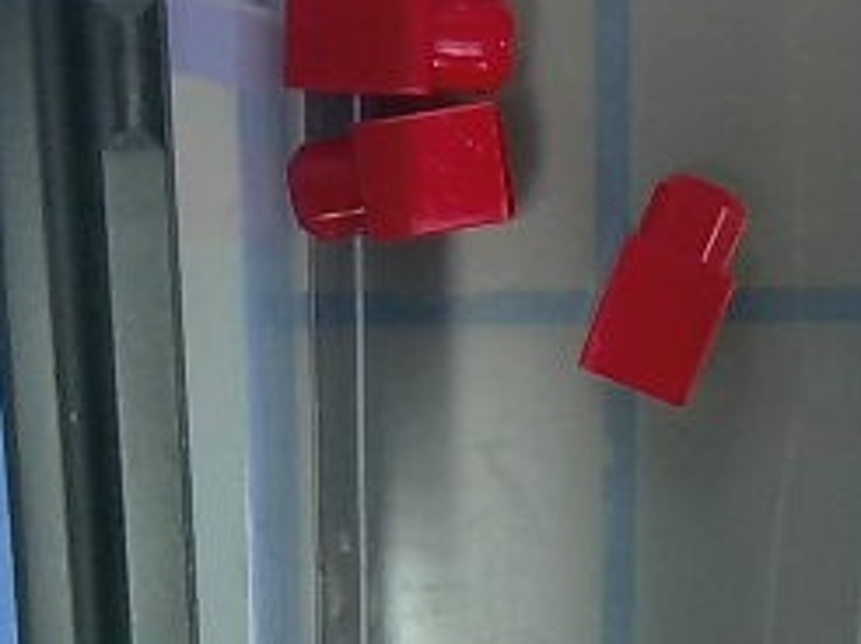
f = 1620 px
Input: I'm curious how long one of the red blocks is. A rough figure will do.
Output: 2 in
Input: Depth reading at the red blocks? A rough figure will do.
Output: 16 in
